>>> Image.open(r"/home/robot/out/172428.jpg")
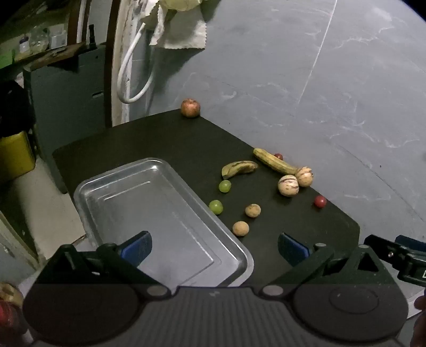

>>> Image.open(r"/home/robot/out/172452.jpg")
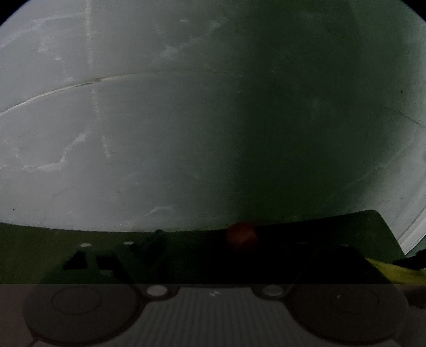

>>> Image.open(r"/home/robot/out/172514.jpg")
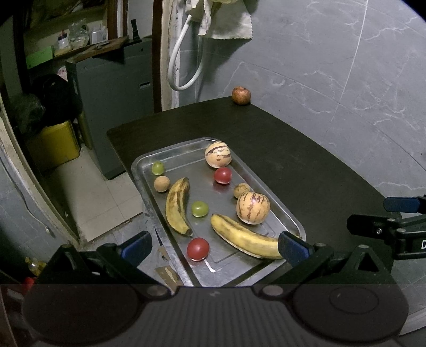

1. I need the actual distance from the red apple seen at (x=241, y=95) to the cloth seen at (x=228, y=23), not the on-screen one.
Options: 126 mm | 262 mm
262 mm
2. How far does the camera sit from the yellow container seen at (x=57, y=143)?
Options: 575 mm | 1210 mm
1210 mm
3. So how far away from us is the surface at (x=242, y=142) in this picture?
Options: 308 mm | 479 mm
479 mm
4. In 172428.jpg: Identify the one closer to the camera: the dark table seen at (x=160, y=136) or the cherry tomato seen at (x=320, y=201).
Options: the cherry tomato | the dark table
the cherry tomato
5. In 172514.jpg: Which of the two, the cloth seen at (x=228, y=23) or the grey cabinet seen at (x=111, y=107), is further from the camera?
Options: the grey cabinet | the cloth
the grey cabinet
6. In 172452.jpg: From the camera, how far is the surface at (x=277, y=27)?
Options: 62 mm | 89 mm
89 mm
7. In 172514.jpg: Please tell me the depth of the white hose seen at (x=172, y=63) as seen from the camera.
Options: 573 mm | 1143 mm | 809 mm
573 mm
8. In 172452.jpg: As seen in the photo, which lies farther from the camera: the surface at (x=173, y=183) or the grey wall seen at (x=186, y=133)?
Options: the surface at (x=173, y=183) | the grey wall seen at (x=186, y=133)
the surface at (x=173, y=183)
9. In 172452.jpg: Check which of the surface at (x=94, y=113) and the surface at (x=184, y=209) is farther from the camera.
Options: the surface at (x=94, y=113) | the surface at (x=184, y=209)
the surface at (x=184, y=209)
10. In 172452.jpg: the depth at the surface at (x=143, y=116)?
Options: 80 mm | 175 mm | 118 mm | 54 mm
118 mm
